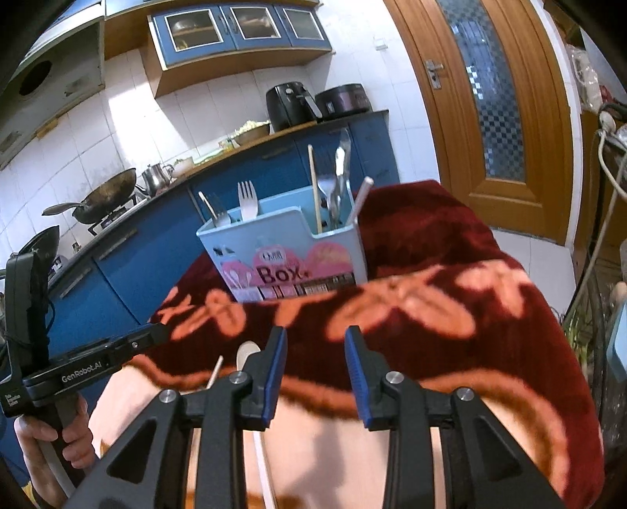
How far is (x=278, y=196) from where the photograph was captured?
28.6 centimetres

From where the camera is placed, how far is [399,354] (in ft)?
0.586

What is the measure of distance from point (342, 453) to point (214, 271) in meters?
0.390

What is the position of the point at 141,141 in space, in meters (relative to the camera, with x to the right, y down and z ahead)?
(-0.850, -0.643, 0.826)

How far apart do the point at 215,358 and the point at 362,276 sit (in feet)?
0.634

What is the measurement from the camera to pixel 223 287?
39.0 centimetres

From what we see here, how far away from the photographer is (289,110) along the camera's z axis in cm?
101.6

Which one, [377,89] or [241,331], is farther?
[377,89]

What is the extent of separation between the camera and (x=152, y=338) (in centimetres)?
16.6

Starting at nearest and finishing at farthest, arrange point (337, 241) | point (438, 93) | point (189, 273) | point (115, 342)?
point (115, 342) → point (337, 241) → point (189, 273) → point (438, 93)

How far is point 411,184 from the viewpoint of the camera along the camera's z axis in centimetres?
47.4

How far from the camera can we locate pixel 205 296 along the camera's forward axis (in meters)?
0.393

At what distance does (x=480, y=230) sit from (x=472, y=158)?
117.2cm

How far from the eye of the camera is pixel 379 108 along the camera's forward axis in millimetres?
1220

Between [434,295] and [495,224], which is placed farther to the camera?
[495,224]

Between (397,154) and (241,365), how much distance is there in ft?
5.122

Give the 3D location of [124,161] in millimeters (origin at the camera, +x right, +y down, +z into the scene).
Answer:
(-916, -535, 794)

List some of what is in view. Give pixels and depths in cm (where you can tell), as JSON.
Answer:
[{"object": "chopstick", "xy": [214, 371], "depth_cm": 22.0}, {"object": "door", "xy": [489, 105]}, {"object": "spoon", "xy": [246, 350]}, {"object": "blue cabinets", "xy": [234, 180]}]
